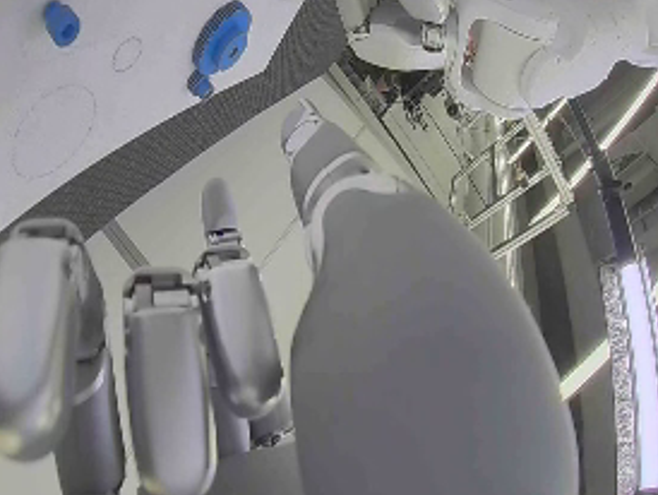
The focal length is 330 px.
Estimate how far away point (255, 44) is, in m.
0.346
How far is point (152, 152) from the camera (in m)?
0.330
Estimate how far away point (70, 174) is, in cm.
21.5
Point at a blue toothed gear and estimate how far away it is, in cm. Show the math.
Location: (224, 37)
Edge pixels: (201, 73), (245, 7)
Span in the image = √((245 − 201)² + (73 − 7)²) = 79 px
Actual span ≈ 6.1 cm
Distance = focal length × actual span ÷ span in the image = 330 × 6.1 ÷ 79 = 25.5 cm
